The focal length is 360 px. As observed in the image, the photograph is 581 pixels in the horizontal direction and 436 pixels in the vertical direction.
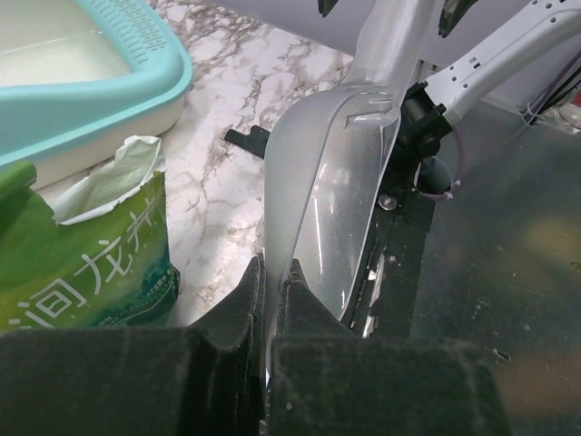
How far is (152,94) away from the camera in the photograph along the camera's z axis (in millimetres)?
482

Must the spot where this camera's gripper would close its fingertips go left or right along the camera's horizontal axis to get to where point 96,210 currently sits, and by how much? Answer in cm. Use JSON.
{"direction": "left", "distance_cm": 13.6}

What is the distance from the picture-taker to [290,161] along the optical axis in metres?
0.126

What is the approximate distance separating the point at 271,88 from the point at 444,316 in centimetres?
49.0

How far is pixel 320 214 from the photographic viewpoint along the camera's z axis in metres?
0.129

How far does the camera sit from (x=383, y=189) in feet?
1.926

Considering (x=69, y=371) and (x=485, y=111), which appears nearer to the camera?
(x=69, y=371)

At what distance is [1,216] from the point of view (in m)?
0.202

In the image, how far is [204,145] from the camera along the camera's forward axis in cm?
57.8

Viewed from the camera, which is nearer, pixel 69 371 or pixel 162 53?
pixel 69 371

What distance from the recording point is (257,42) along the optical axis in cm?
72.3

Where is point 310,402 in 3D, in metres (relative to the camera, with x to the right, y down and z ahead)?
(0.002, 0.015, 0.030)

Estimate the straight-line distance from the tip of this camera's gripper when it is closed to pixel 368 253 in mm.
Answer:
405

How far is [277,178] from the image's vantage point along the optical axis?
0.424 feet

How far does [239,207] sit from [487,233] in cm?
41.0

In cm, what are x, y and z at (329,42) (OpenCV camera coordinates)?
(8.2, -39.7, 77.9)

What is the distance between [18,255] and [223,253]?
0.934ft

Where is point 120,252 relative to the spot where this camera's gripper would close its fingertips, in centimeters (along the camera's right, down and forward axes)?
(-13.2, 0.6, 13.5)

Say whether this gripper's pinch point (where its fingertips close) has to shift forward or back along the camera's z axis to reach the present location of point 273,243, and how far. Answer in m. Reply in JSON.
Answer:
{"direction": "back", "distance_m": 0.025}

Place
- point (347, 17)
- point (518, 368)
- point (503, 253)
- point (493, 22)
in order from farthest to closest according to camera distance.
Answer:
1. point (347, 17)
2. point (493, 22)
3. point (503, 253)
4. point (518, 368)

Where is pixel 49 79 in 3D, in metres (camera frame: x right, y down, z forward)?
(-0.403, -0.236, 0.581)

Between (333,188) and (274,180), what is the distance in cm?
2.2

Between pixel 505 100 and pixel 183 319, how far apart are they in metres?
0.765

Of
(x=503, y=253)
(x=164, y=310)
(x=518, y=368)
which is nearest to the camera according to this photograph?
(x=164, y=310)

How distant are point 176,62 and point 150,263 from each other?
32.7 cm

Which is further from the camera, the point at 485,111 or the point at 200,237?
the point at 485,111

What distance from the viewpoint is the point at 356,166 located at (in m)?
0.134
